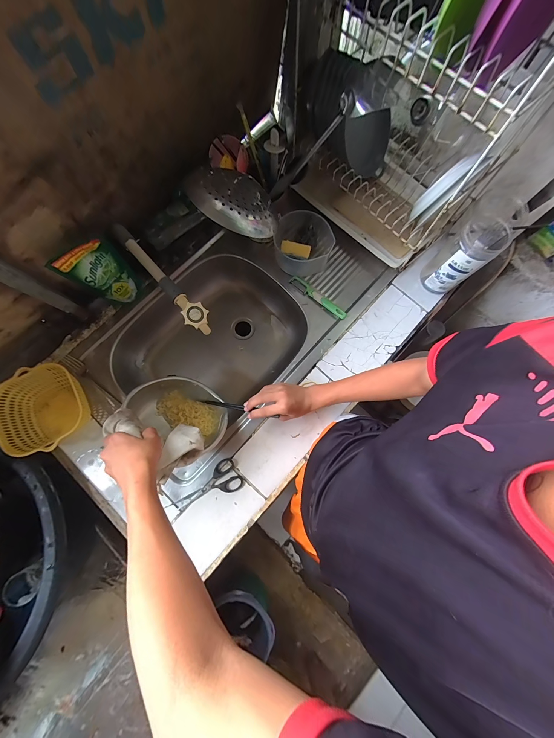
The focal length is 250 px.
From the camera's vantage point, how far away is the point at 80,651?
0.631 meters

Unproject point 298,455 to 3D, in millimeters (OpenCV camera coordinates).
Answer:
(49, 198, 575)

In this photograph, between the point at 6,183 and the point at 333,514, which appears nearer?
the point at 333,514

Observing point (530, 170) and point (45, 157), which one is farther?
point (530, 170)

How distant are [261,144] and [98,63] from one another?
28.8cm

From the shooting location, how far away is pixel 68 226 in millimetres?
496

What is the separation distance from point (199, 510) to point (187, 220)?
2.246 feet

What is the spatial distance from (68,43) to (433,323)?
100.0 centimetres

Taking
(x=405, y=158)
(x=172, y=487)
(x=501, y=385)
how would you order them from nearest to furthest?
(x=501, y=385) → (x=172, y=487) → (x=405, y=158)

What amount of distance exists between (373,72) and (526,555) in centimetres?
67.7

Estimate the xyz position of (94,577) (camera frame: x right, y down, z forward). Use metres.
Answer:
(-0.479, 0.548, 0.659)

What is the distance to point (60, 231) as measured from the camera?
19.29 inches

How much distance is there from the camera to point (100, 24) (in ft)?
1.146

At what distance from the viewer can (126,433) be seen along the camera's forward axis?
39.7 centimetres

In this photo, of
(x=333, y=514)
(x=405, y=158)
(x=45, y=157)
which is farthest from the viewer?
(x=405, y=158)

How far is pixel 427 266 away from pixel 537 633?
72.1 cm

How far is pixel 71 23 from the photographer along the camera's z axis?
0.327 meters

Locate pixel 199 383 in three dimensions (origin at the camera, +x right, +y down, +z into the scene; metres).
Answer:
(-0.177, 0.034, 0.578)

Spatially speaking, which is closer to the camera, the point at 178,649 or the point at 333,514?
the point at 178,649

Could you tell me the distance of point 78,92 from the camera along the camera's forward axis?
0.378 metres

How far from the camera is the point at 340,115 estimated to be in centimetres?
44.5

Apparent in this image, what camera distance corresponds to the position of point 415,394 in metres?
0.438

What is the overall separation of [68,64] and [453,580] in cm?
71.3
